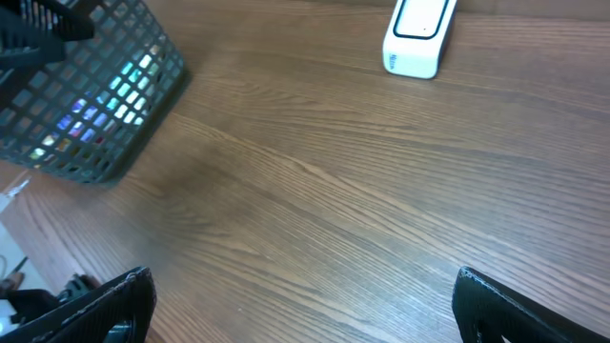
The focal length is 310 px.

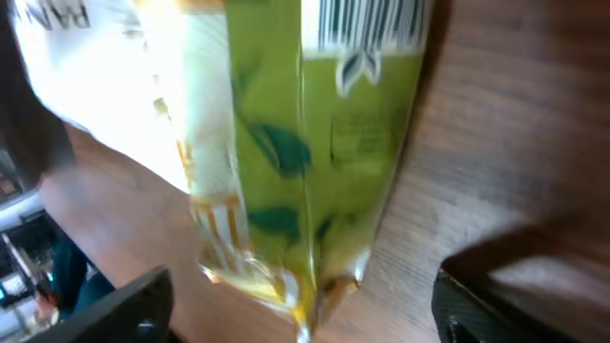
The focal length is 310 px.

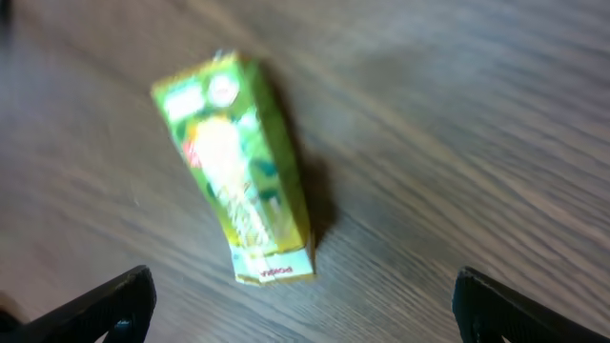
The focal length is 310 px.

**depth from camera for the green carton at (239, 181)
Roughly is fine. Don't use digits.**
One hundred sixty-five millimetres

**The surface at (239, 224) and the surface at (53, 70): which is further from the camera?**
The surface at (53, 70)

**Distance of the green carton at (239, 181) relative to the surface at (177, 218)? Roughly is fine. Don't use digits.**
One hundred four millimetres

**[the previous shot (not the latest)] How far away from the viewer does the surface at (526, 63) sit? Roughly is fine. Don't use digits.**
Sixty-three millimetres

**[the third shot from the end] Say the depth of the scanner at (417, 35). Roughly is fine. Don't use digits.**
Four hundred seventy-seven millimetres

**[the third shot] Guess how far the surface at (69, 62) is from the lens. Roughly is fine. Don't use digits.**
Two hundred thirty millimetres

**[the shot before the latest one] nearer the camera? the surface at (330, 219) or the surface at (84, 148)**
The surface at (330, 219)

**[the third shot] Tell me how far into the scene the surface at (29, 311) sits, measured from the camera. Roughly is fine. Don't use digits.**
Three hundred fourteen millimetres

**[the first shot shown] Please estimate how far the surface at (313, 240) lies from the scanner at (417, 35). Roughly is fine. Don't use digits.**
Three hundred fifty-three millimetres

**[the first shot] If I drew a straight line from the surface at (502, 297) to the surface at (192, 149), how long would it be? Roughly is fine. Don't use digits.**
Six hundred twenty-eight millimetres

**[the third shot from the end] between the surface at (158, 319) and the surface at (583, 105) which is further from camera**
The surface at (158, 319)

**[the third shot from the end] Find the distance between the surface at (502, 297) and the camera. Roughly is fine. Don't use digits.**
Seventy-two millimetres

